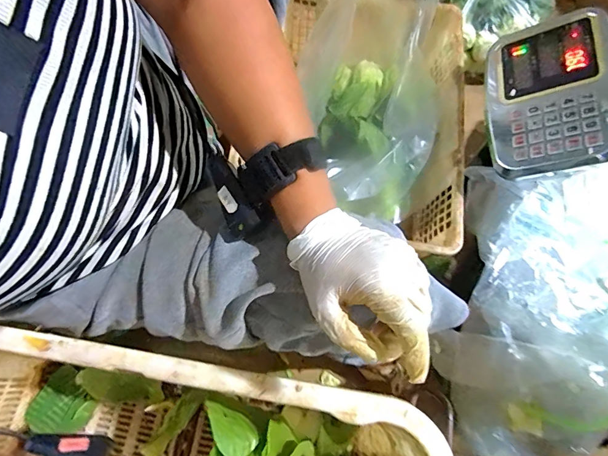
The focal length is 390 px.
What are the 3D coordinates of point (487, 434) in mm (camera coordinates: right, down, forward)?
(268, 304, 568)

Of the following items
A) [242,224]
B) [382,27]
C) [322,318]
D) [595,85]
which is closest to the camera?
[322,318]

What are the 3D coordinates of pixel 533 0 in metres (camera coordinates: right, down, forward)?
(0.497, -0.492, 0.876)

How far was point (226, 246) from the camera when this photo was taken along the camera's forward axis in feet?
1.13

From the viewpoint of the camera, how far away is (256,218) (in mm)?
331

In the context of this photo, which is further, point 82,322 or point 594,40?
point 594,40

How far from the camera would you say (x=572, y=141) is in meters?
0.51

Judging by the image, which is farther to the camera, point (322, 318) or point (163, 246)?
point (163, 246)

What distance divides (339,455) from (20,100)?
63.4 centimetres

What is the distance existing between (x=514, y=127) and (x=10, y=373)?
886 mm

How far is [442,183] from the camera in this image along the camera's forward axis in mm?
639

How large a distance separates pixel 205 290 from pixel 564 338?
45.8cm

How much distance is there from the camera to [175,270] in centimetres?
36.0

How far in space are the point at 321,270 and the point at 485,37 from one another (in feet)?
2.73

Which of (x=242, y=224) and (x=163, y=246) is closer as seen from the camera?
(x=242, y=224)

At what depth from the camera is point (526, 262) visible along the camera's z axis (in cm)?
54.6

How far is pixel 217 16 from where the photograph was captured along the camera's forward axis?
280 millimetres

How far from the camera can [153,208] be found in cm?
37.2

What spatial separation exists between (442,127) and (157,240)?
50.9 cm

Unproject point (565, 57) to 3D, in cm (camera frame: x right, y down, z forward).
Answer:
(35.7, -23.3, 55.1)

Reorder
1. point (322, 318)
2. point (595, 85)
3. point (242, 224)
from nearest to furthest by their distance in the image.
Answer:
point (322, 318) < point (242, 224) < point (595, 85)

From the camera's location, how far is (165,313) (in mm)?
365

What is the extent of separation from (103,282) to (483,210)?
0.57 m
